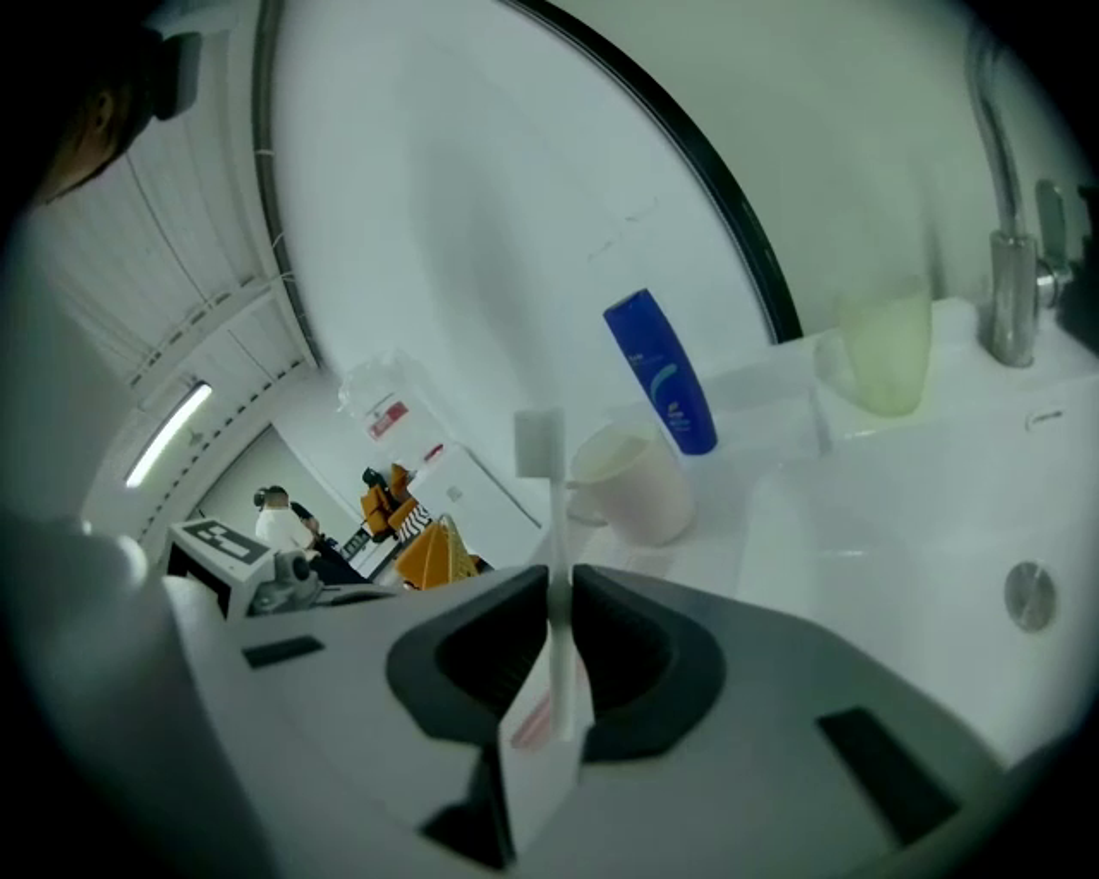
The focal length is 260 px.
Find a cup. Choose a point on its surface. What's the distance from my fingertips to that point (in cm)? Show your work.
Where the fingertips would meet: at (542, 557), depth ≈ 10.7 cm
Cup: at (627, 467), depth ≈ 17.6 cm
Forward = object depth − fingertip depth = 17.6 − 10.7 = 6.9 cm
Right of the fingertips ≈ 5.5 cm
Down from the fingertips ≈ -3.1 cm
Total distance = √(forward² + right² + down²) = √(6.9² + 5.5² + (-3.1)²) = 9.4 cm
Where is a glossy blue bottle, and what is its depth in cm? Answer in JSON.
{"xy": [649, 345], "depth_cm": 21.7}
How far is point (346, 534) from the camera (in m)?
2.865
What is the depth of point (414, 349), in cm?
75.2
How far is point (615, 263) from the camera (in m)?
0.276
